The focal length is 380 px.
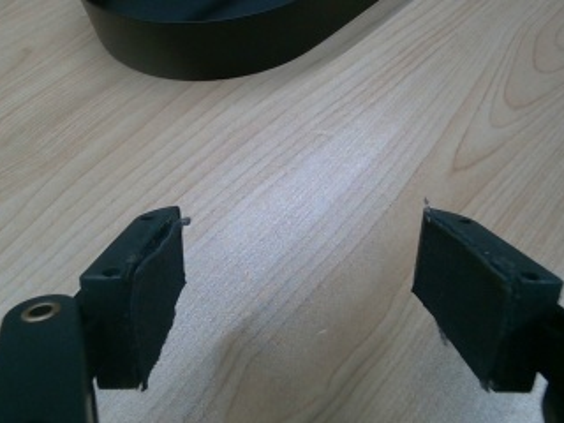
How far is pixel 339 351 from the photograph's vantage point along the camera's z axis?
11.9cm

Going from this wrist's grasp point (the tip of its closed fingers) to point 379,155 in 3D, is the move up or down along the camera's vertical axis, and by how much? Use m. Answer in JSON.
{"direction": "up", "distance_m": 0.030}

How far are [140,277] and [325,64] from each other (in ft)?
0.509

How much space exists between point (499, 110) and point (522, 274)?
0.127 meters

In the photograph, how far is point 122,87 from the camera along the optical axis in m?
0.189

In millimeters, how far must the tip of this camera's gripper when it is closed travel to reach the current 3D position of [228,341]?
41

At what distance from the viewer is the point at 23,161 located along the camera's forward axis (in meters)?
0.166

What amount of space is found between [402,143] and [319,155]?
3.5 cm

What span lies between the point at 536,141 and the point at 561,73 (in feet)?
0.157

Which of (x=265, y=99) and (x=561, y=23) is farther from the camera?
(x=561, y=23)

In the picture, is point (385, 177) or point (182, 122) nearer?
point (385, 177)

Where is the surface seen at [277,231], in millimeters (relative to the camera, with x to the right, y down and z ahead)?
(-2, 8, 142)

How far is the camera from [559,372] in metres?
0.065

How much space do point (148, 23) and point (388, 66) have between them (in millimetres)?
114

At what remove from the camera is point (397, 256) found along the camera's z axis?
13.5 cm

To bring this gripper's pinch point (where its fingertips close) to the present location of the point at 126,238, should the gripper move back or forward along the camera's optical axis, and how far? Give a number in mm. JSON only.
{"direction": "back", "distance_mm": 33}

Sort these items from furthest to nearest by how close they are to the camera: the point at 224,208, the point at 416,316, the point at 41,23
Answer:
the point at 41,23, the point at 224,208, the point at 416,316

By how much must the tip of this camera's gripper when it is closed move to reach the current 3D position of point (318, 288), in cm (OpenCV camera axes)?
(0.8, 1.8, 1.6)

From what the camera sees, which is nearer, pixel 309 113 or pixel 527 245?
pixel 527 245

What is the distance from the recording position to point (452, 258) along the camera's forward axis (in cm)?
8.4

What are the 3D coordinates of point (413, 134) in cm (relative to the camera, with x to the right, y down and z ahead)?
(5.5, -3.2, 16.4)

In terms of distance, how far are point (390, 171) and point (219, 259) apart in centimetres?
7.6

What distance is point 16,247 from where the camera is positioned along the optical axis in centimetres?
14.2

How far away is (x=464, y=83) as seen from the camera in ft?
0.590

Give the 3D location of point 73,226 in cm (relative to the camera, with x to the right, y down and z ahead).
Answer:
(-8.2, 0.6, 14.7)

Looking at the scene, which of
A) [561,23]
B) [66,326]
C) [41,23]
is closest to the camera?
[66,326]

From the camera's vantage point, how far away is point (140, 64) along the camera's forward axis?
7.46 inches
